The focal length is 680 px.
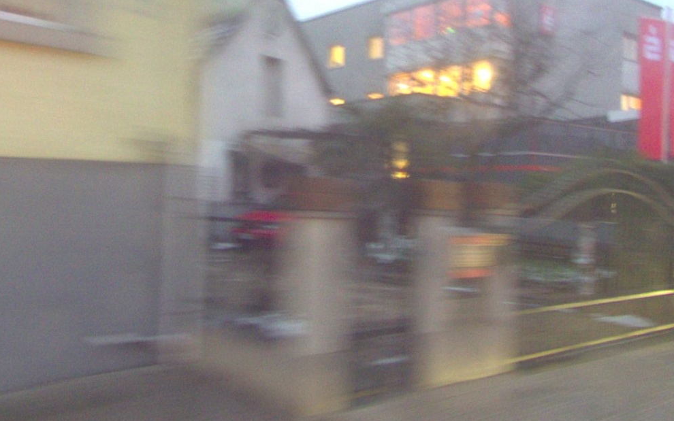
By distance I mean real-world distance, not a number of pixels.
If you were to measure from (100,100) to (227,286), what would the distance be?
1685mm

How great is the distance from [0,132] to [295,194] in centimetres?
205

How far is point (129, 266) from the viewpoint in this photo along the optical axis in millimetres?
5066

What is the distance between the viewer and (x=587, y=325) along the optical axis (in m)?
8.34

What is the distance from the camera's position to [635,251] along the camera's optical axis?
9412mm

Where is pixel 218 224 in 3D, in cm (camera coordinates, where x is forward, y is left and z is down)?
(536, 96, 11)

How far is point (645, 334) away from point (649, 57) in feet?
46.6

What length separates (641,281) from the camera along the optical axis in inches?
368

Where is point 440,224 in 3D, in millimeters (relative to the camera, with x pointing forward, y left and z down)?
(5289, -777, 105)

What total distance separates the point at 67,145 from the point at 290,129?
11860mm

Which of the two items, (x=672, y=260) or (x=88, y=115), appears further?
(x=672, y=260)

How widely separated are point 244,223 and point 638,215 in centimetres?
629

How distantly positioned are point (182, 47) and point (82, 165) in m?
1.32

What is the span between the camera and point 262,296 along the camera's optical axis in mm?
4860

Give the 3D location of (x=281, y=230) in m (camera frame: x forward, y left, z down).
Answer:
(4.52, 0.38, 0.13)

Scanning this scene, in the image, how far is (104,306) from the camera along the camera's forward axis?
487 cm

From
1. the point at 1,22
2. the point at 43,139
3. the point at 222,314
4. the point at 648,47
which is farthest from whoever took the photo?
the point at 648,47

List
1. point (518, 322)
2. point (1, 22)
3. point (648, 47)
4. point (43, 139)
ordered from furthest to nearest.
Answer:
point (648, 47) > point (518, 322) > point (43, 139) > point (1, 22)

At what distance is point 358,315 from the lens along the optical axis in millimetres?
8337

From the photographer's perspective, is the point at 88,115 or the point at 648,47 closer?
the point at 88,115

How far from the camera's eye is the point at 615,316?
9.20m

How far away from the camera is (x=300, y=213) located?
14.8 ft

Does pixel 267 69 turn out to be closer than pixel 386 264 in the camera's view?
No
